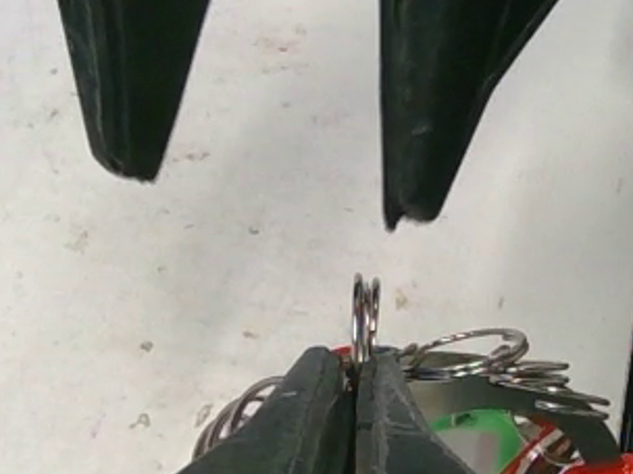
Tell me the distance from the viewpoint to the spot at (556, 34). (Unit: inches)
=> About 20.5 in from the camera.
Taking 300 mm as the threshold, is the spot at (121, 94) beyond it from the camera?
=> Nope.
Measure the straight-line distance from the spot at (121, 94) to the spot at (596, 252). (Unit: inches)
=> About 11.5 in, straight-line.
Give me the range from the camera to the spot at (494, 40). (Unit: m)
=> Looks like 0.155 m.
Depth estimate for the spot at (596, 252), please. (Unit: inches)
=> It's about 15.7 in away.
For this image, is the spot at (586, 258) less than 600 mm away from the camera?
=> Yep.
